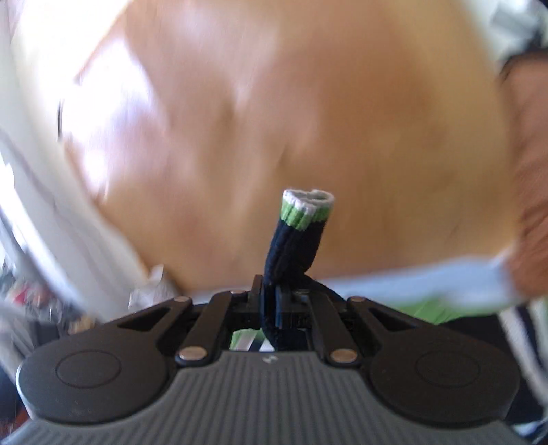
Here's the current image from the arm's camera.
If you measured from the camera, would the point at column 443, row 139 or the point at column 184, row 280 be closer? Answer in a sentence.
Of the point at column 443, row 139 and the point at column 184, row 280, the one in front from the camera's view is the point at column 443, row 139.
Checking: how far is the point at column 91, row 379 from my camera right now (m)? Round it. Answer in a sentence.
The camera is separated from the point at column 91, row 379 by 0.04 meters.
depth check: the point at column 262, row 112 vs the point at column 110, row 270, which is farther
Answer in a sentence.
In this photo, of the point at column 262, row 112 and the point at column 110, row 270, the more distant one is the point at column 110, row 270.
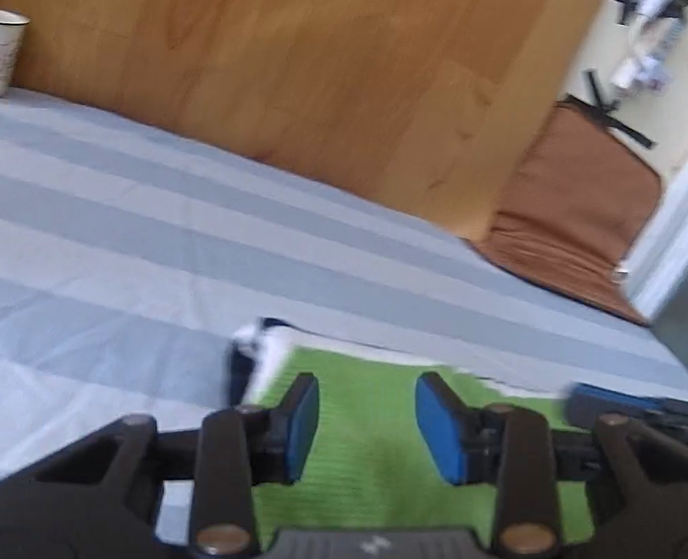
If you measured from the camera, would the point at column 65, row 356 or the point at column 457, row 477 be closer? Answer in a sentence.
Of the point at column 65, row 356 and the point at column 457, row 477, the one in front from the camera's view is the point at column 457, row 477.
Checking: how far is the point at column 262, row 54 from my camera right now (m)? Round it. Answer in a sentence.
The camera is separated from the point at column 262, row 54 by 0.53 meters.
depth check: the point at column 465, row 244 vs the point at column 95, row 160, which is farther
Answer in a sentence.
In this photo, of the point at column 465, row 244 and the point at column 95, row 160, the more distant one is the point at column 465, row 244.
